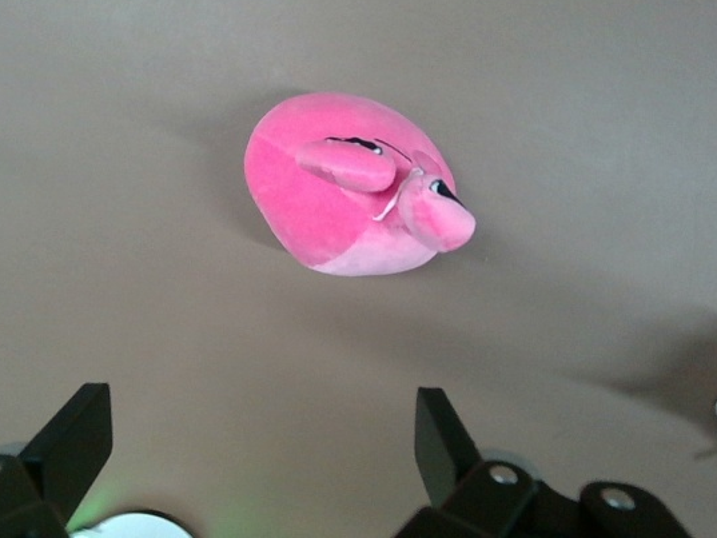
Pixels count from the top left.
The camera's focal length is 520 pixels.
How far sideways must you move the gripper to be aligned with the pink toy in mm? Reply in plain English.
For the fingers to line up with the pink toy, the hand should shift 43 millimetres right.
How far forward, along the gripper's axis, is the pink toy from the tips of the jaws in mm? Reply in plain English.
To be level with the pink toy, the gripper must still advance 162 millimetres.
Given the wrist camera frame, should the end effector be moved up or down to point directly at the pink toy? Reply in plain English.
The gripper, to aim squarely at the pink toy, must move in the image up.
